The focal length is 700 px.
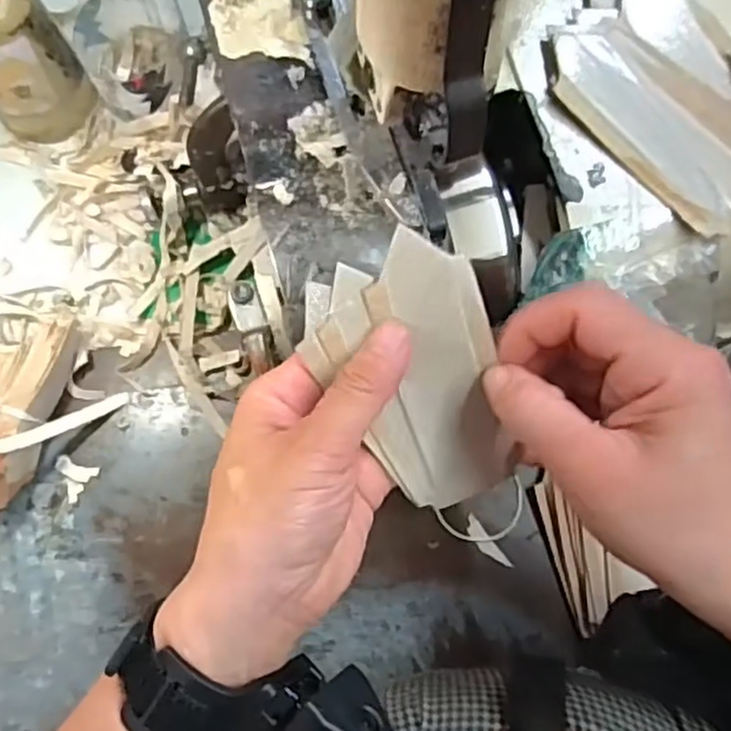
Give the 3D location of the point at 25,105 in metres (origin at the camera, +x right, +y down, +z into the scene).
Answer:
(-0.209, -0.156, 0.426)

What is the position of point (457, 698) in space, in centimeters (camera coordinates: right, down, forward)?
(3.9, 14.7, 30.0)

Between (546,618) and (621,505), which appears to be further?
(546,618)

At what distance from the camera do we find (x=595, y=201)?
32.0 centimetres

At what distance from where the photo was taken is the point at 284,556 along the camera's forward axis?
227mm

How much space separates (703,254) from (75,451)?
13.87 inches

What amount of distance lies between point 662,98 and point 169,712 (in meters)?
0.31

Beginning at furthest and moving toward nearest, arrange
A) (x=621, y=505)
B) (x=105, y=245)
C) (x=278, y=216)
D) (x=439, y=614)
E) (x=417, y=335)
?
(x=105, y=245) → (x=439, y=614) → (x=278, y=216) → (x=417, y=335) → (x=621, y=505)

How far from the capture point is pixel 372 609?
1.347 feet

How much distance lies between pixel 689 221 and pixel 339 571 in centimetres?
20.9

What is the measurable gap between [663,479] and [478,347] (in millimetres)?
76

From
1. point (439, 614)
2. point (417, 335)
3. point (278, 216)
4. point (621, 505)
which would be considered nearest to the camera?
point (621, 505)

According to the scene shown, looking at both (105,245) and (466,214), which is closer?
(466,214)

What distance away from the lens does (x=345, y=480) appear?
9.32 inches

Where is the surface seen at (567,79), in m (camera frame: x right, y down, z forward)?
(0.084, -0.120, 0.322)

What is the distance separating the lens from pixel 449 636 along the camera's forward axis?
0.41 meters

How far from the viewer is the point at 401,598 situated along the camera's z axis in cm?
41.2

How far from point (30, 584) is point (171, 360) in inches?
6.34

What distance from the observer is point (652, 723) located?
11.45 inches

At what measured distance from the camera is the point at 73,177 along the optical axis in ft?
1.50

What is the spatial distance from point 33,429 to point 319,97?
23.9 centimetres

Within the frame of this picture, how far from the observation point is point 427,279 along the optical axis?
25.3 centimetres

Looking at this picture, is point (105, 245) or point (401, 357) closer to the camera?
point (401, 357)
